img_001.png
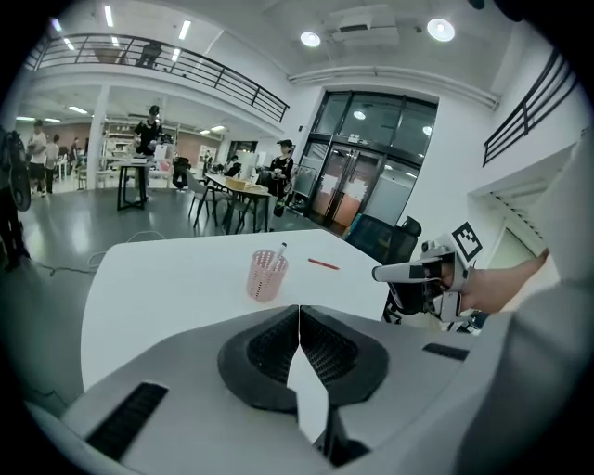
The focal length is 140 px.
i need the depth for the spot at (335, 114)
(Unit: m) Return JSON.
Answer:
{"estimate_m": 3.64}
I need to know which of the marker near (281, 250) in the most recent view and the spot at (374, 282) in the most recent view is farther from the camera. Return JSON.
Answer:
{"estimate": "spot at (374, 282) in the most recent view"}
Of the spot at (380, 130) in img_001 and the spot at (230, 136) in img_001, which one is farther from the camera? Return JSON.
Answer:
{"estimate": "spot at (230, 136) in img_001"}
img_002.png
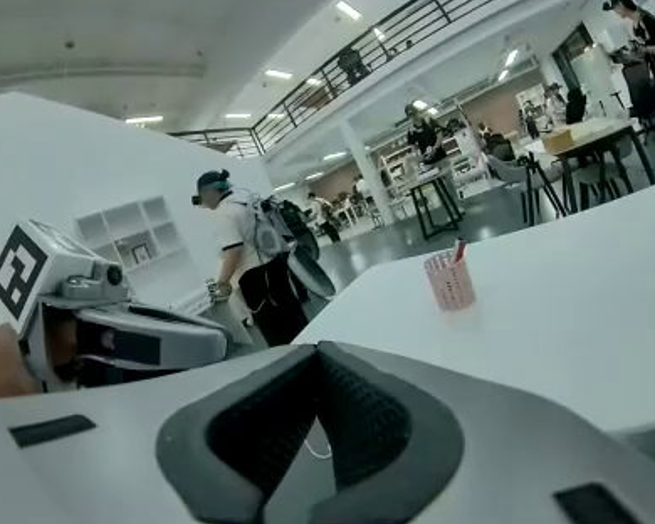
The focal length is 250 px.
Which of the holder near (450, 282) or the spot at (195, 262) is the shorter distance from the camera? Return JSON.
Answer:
{"estimate": "holder near (450, 282)"}
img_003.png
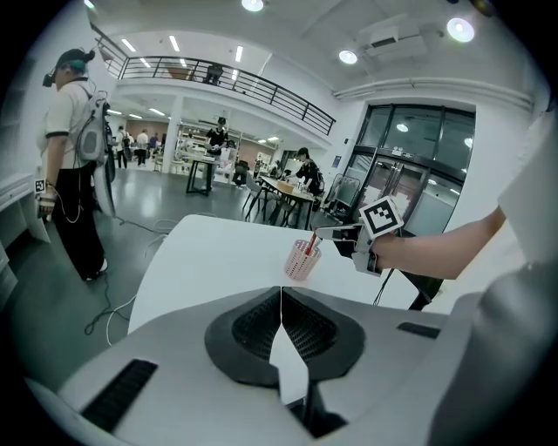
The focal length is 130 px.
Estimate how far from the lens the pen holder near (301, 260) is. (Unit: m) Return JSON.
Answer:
{"estimate_m": 0.37}
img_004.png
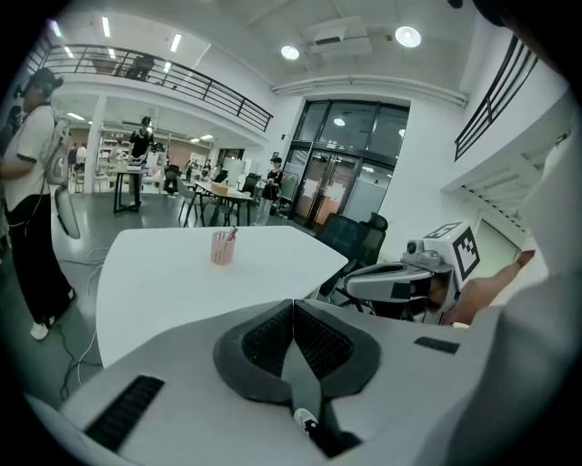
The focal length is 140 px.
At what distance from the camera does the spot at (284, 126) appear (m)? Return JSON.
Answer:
{"estimate_m": 4.29}
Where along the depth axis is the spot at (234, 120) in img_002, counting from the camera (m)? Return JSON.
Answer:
{"estimate_m": 6.02}
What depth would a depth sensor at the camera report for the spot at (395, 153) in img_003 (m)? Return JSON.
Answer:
{"estimate_m": 2.77}
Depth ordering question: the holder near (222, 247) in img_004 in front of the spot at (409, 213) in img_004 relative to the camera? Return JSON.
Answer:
{"estimate": true}
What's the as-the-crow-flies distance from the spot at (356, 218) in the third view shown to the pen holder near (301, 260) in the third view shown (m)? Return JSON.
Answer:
{"estimate_m": 4.26}
